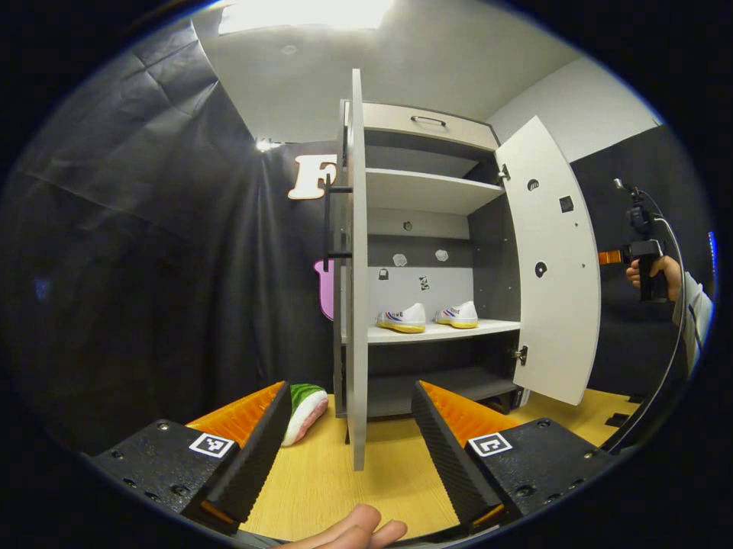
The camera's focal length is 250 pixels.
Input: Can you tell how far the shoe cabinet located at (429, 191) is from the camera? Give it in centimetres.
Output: Approximately 68.0 centimetres.
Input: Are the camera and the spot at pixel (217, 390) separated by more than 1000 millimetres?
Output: nope
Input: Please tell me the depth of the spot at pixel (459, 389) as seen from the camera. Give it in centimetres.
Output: About 58.9 centimetres from the camera.
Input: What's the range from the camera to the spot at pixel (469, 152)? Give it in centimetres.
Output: About 65.7 centimetres.
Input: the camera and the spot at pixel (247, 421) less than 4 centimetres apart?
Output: nope
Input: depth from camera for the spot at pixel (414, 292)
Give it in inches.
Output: Around 31.7 inches.
